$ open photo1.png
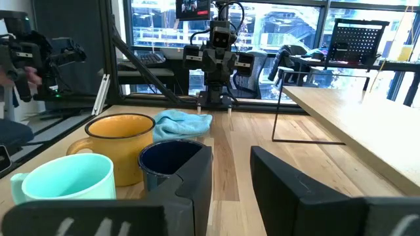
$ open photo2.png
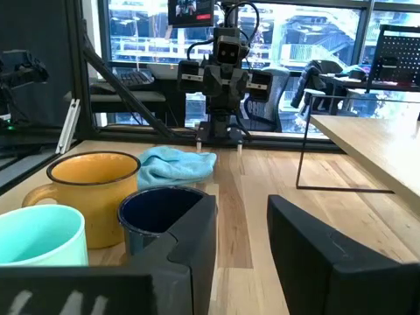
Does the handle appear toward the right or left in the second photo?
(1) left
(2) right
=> (1) left
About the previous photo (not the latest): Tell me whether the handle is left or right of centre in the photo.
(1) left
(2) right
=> (1) left
